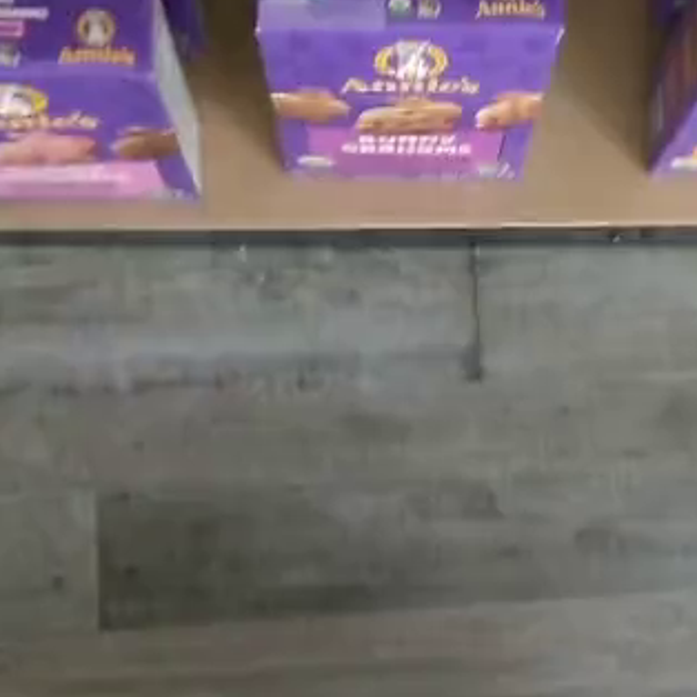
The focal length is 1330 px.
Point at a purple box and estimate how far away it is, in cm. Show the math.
Location: (409, 49)
Edge pixels: (261, 55), (554, 61)
Size in pixels = √((554 - 261)² + (61 - 55)²) = 293 px
Physical size ≈ 13.8 cm
Distance = focal length · physical size / size in pixels = 1330 · 13.8 / 293 = 62.6 cm
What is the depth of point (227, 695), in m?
0.817
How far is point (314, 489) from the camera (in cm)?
84.0
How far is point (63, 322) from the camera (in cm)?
84.1
